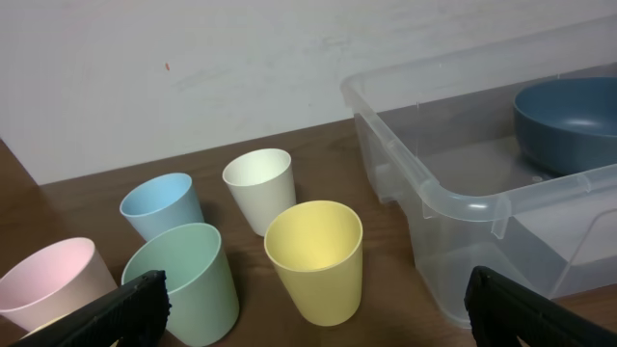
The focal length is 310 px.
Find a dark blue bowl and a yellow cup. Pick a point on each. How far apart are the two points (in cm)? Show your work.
Dark blue bowl: at (564, 107), depth: about 40.7 cm
Yellow cup: at (313, 235), depth: about 28.2 cm
Difference in the image plane: about 36.1 cm
Depth difference = 40.7 - 28.2 = 12.5 cm
Total distance = sqrt(difference in the image plane^2 + depth difference^2) = sqrt(36.1^2 + 12.5^2) = 38.2 cm
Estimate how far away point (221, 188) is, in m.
0.48
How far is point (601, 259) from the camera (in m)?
0.21
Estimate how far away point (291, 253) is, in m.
0.28
